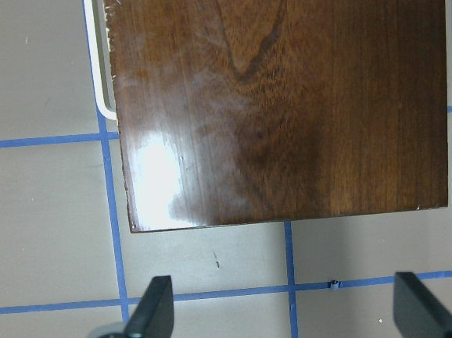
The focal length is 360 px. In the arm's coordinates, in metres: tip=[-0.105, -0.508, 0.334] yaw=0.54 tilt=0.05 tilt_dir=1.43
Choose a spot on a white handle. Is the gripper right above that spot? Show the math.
White handle: pixel (95, 43)
Going straight down, the gripper lands at: (264, 211)
Gap right in the image ~ -0.145 m
Gap up in the image ~ 0.144 m
Image right, in the arm's axes = (cos(yaw), sin(yaw)) = (cos(0.54), sin(0.54)) = (0.858, 0.514)
Image up, in the arm's axes = (-sin(yaw), cos(yaw)) = (-0.514, 0.858)
Move = gap right * image right + gap up * image up = -0.145 * (0.858, 0.514) + 0.144 * (-0.514, 0.858) = (-0.198, 0.049) m
Target = tip + move = (-0.105, -0.508) + (-0.198, 0.049) = (-0.303, -0.459) m
Length of the move = sqrt((-0.198)**2 + 0.049**2) = 0.204 m
Lined up (within 0.02 m)? 0.204 >= 0.02, so no
